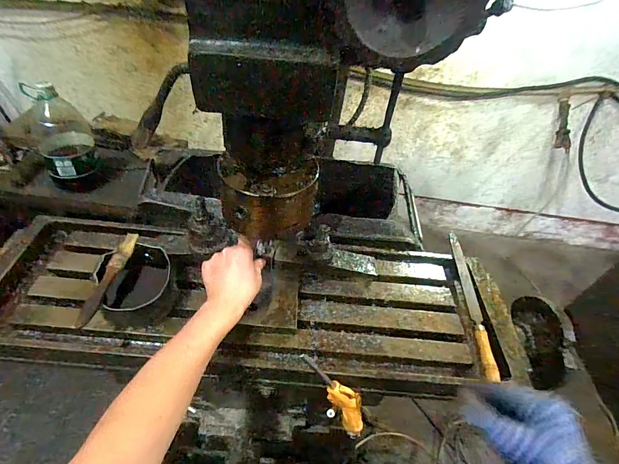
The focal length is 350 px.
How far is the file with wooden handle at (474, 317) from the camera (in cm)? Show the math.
Opposite edges: (449, 233), (494, 382)
Real size across the view ≈ 25.4 cm
Apparent size = √((494 − 449)² + (382 − 233)²) = 156 px
Depth = focal length × real size / apparent size = 350 × 25.4 / 156 = 57.0 cm
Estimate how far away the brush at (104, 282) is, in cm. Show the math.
Opposite edges: (135, 234), (76, 328)
Real size across the view ≈ 15.1 cm
Apparent size = √((135 − 76)² + (328 − 234)²) = 111 px
Depth = focal length × real size / apparent size = 350 × 15.1 / 111 = 47.6 cm
